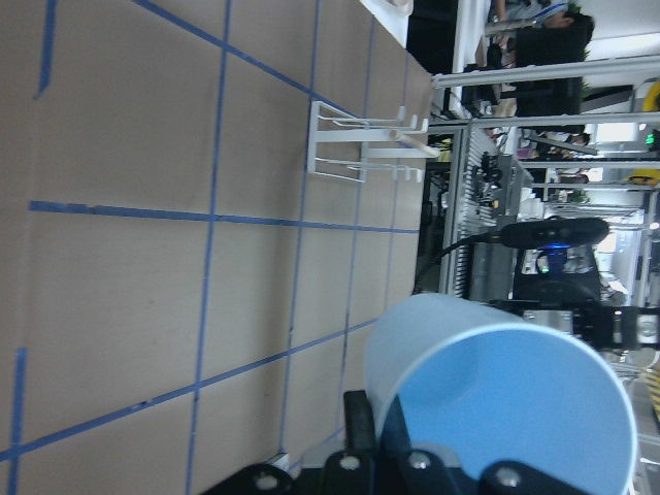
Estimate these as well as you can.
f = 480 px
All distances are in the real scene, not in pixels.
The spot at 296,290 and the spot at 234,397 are 0.226 metres apart.
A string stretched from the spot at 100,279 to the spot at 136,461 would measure 0.240 metres.
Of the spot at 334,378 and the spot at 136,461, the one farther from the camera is the spot at 334,378.
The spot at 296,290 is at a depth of 0.894 metres.
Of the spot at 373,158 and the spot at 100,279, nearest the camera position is the spot at 100,279.
